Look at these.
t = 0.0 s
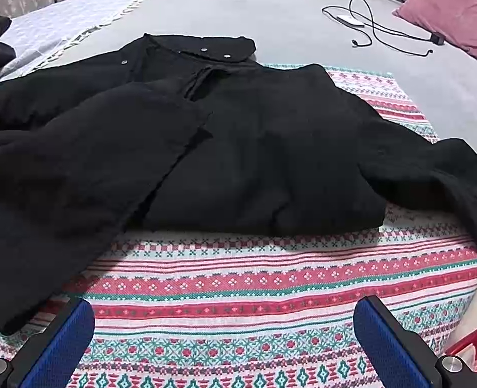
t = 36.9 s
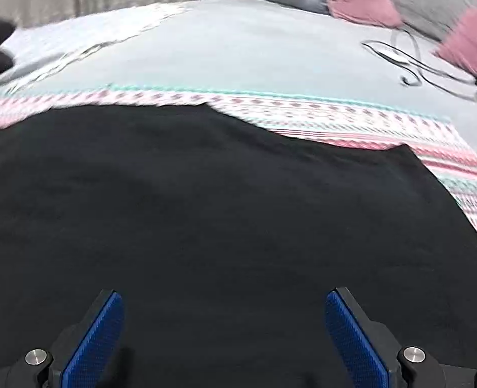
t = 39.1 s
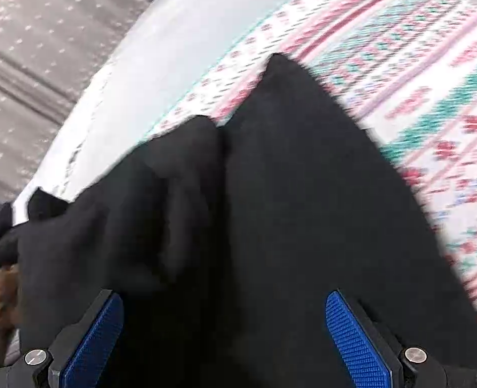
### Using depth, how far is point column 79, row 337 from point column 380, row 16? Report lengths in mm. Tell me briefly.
Looks like 347 mm.

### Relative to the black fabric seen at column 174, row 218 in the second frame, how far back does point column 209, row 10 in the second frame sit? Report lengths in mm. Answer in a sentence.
I'd say 890 mm.

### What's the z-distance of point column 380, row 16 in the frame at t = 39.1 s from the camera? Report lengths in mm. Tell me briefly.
Depth: 258 mm.

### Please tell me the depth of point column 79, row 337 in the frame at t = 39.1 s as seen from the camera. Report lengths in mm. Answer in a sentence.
I'd estimate 77 mm.

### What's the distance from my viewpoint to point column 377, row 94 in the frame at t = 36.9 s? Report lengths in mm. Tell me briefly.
Roughly 560 mm from the viewpoint.

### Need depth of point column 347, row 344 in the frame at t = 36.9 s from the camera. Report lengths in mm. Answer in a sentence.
It's 92 mm away.

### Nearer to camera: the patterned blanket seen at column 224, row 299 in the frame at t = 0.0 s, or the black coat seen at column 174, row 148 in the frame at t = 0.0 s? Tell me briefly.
Going with the patterned blanket.

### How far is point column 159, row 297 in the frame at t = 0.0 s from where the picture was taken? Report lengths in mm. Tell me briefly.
Around 259 mm.

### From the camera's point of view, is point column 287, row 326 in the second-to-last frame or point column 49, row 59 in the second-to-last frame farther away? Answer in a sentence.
Point column 49, row 59 in the second-to-last frame is deeper.

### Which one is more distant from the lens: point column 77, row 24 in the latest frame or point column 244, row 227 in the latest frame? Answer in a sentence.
Point column 77, row 24 in the latest frame, it's more distant.

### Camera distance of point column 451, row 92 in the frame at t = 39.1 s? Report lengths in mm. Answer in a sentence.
It's 176 mm away.

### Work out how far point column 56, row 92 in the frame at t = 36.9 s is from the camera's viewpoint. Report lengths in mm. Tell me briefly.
482 mm from the camera.

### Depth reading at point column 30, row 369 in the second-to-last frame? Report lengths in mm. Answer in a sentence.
I'd say 58 mm.

